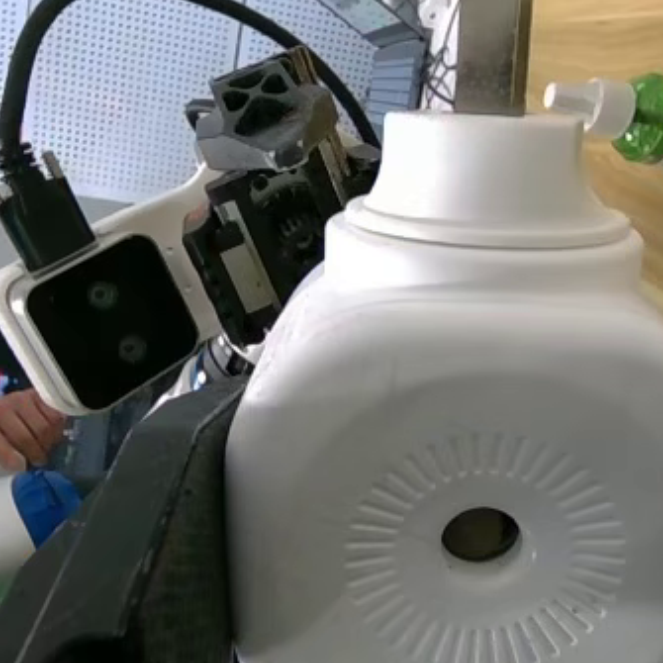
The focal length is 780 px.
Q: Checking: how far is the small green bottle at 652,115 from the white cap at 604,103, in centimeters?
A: 2.5 centimeters.
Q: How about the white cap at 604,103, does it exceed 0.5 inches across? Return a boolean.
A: True
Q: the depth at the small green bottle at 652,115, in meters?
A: 0.373 meters.
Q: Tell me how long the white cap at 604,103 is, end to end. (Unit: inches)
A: 1.7 inches.
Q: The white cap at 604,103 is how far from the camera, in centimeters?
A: 36.7 centimeters.
